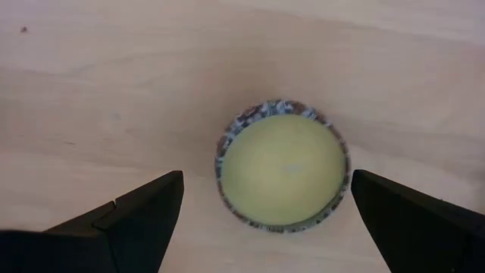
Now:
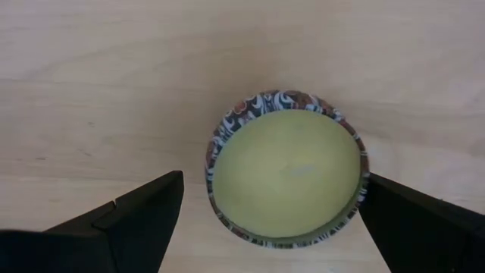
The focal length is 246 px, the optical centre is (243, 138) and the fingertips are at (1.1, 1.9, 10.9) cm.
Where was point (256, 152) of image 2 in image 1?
[259, 147]
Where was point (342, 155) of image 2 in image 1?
[329, 156]
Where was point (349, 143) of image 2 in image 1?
[336, 146]
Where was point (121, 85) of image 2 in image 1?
[147, 87]
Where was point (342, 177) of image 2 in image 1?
[328, 173]
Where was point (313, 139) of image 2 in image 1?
[306, 140]
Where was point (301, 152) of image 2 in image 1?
[296, 150]
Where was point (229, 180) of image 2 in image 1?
[235, 169]
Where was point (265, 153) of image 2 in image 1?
[266, 148]
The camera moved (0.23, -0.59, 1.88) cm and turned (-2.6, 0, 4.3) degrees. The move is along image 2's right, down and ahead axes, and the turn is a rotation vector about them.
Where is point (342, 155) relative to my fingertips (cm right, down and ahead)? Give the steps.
Match in image 1: (329, 156)
Lens distortion: small
Corrected for the turn = (329, 156) rotated by (2.6, 0, -4.3) degrees = (330, 138)
Parallax in y = 138 - 155 = -17 px
Pixels from centre = 138 - 138 = 0 px
Depth = (focal length × move down - pixels from centre × move ahead) / parallax = (246 × (-0.59) - 0 × 1.88) / (-17) = (-145.14 - 0) / (-17) = -145.14 / (-17) = 8.5 cm
Right of the camera = (x - centre x) × depth / focal length = (342 - 243) × 8.5 / 246 = 3.4 cm
Down from the camera = (y - centre y) × depth / focal length = (155 - 138) × 8.5 / 246 = 0.6 cm
From the fingertips = (right, down, depth) - fingertips = (3.4, 0.6, 8.5) - (1.1, 1.9, 10.9) = (2.3, -1.3, -2.4) cm
Would closing now pinch that exact spot? no
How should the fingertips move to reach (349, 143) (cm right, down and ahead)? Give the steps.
Match in image 1: (336, 146)
Lens distortion: small
Corrected for the turn = (336, 146) rotated by (2.6, 0, -4.3) degrees = (336, 128)
Parallax in y = 128 - 143 = -15 px
Pixels from centre = 128 - 138 = -10 px
Depth = (focal length × move down - pixels from centre × move ahead) / parallax = (246 × (-0.59) - (-10) × 1.88) / (-15) = (-145.14 - (-18.8)) / (-15) = -126.34 / (-15) = 8.4 cm
Right of the camera = (x - centre x) × depth / focal length = (349 - 243) × 8.4 / 246 = 3.6 cm
Down from the camera = (y - centre y) × depth / focal length = (143 - 138) × 8.4 / 246 = 0.2 cm
From the fingertips = (right, down, depth) - fingertips = (3.6, 0.2, 8.4) - (1.1, 1.9, 10.9) = (2.5, -1.7, -2.5) cm
Would closing now pinch that exact spot? no
